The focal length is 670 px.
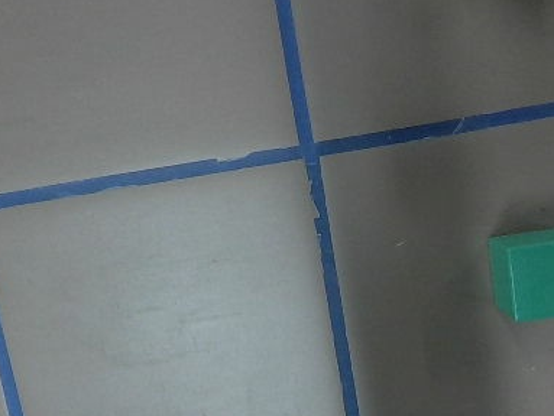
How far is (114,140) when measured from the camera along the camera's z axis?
0.469 m

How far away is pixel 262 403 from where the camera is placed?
48.1 cm

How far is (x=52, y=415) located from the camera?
1.604 feet

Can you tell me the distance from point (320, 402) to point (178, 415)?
4.09 inches

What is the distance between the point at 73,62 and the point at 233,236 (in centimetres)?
15.7

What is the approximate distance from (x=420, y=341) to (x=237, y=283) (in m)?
0.137

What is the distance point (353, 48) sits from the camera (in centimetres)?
45.6

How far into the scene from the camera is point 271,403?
1.575 ft

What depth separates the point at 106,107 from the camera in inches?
18.39

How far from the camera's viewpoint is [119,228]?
0.474m

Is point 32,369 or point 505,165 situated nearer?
point 505,165

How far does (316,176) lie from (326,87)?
6.0cm

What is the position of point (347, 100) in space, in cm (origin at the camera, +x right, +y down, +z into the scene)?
(4.8, -7.3, 45.9)

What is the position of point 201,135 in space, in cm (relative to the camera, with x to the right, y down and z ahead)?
(-5.1, -4.9, 46.6)

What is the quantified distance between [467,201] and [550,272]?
0.255 ft

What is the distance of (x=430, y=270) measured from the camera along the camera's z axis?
18.34 inches

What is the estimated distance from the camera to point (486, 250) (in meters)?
0.463

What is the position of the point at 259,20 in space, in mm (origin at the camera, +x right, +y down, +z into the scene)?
(-11, -124, 457)

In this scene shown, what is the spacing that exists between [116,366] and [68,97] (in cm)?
19.0
